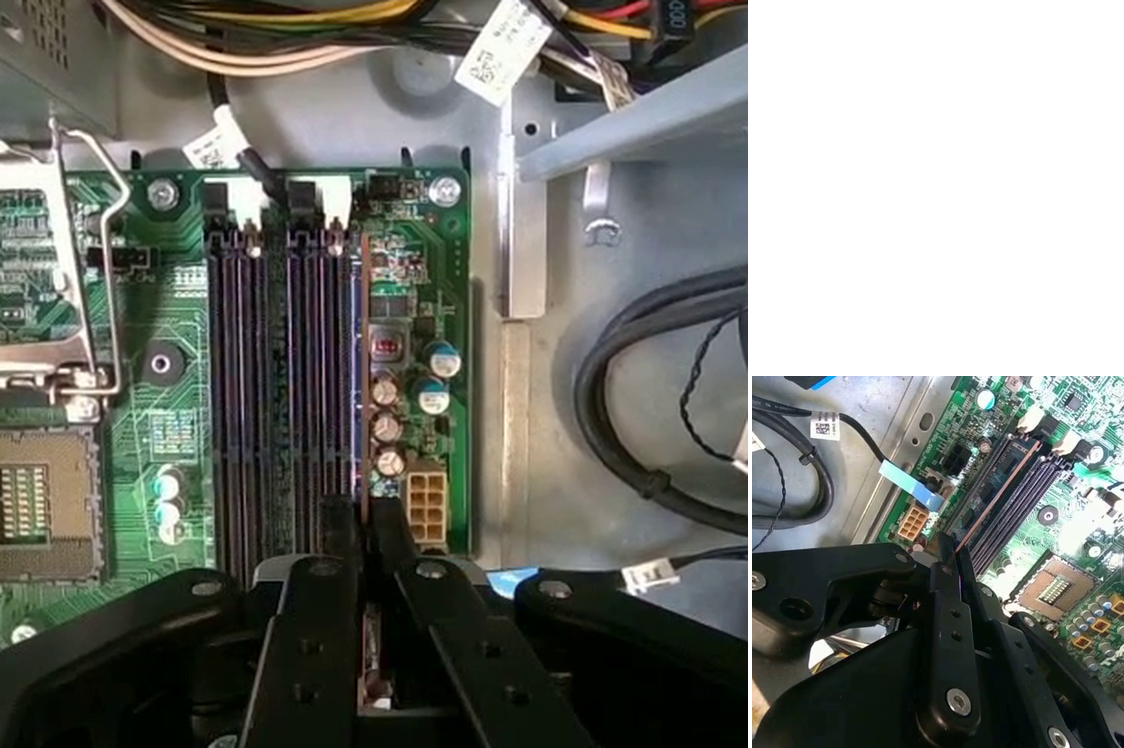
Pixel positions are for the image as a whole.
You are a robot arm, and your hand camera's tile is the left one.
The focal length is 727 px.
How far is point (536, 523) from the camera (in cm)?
20.9
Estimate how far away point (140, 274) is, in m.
0.186
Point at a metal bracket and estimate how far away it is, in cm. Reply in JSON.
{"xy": [521, 208], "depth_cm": 19.2}
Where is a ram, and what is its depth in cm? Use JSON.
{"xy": [360, 393], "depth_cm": 18.3}
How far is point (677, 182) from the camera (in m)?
0.200
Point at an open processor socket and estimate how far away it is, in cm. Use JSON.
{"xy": [19, 503], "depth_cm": 19.0}
